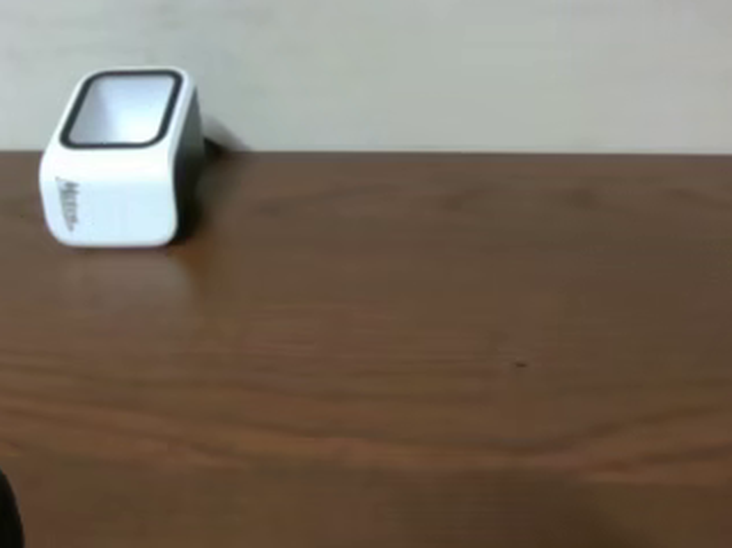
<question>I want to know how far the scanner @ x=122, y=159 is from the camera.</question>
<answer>46.7 centimeters.</answer>
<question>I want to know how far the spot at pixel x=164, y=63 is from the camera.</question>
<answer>59.3 centimeters.</answer>
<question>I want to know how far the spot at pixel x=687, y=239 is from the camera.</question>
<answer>47.0 centimeters.</answer>
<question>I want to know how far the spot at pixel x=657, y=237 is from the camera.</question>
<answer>47.4 centimeters.</answer>
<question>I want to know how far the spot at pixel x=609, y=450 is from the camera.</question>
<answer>32.3 centimeters.</answer>
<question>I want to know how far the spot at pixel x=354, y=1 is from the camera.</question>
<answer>54.9 centimeters.</answer>
